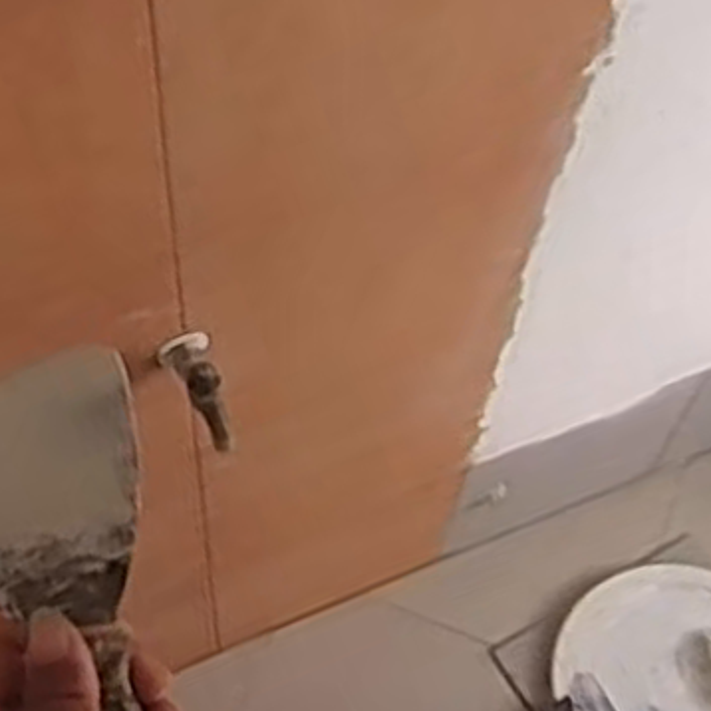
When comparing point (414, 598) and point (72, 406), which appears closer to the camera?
point (72, 406)

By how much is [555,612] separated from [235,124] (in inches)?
47.57

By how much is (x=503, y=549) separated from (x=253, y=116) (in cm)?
108.3

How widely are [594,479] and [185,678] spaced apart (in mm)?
622

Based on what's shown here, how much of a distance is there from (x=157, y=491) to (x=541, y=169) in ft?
2.23

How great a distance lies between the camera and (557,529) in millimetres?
1844

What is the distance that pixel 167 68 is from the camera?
0.73 metres

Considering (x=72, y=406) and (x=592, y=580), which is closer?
(x=72, y=406)

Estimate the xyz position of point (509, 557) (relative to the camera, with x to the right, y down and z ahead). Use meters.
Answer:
(0.203, 0.269, 1.808)

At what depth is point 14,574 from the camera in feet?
1.56

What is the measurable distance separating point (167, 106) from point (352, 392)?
58.2 centimetres

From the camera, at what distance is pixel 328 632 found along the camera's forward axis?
1.70 metres

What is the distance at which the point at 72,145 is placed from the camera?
753 mm

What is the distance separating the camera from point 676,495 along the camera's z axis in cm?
187.3

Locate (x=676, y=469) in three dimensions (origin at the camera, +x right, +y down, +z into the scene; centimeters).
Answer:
(43.3, 15.7, 187.4)

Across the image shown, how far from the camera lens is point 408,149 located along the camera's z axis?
0.98 metres

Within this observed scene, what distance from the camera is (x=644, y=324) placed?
1.59 m

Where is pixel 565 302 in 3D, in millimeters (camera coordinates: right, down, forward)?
(243, -61, 1607)

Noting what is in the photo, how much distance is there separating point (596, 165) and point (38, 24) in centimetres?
96.3

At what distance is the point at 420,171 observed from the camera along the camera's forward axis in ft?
3.34
